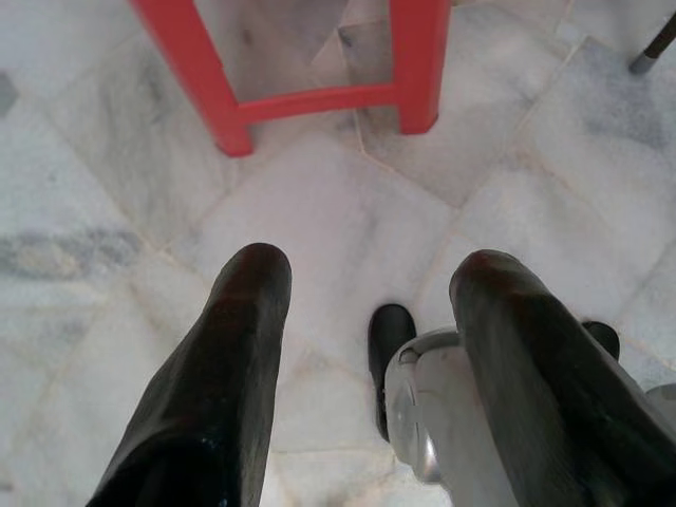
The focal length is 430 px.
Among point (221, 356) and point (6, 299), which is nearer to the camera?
point (221, 356)

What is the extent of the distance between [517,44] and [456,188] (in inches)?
9.79

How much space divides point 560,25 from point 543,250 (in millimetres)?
355

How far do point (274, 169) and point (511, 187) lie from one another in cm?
36.3

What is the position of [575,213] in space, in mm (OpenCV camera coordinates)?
(350, -62, 632)

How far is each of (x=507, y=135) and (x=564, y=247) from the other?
0.189 m

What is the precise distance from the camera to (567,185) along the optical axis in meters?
0.636

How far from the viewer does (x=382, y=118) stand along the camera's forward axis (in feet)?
2.153

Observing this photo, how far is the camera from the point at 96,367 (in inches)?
25.74

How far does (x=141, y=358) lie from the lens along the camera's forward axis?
0.651 metres

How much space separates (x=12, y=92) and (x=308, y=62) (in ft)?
1.639

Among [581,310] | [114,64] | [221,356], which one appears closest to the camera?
[221,356]

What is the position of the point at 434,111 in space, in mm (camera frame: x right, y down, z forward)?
(134, -206, 608)

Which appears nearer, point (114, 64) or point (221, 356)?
point (221, 356)

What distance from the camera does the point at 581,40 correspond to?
2.136ft

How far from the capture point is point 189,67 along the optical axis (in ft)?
1.437

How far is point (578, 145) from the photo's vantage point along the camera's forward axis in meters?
0.639

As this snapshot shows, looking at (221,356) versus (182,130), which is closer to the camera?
(221,356)

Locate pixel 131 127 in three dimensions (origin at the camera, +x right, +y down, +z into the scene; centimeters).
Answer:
(-33.8, -20.6, 67.9)

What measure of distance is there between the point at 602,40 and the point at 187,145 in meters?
0.668

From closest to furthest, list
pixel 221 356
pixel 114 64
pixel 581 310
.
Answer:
1. pixel 221 356
2. pixel 581 310
3. pixel 114 64

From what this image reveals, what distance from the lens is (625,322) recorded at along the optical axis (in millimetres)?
616

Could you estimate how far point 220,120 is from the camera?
21.52 inches
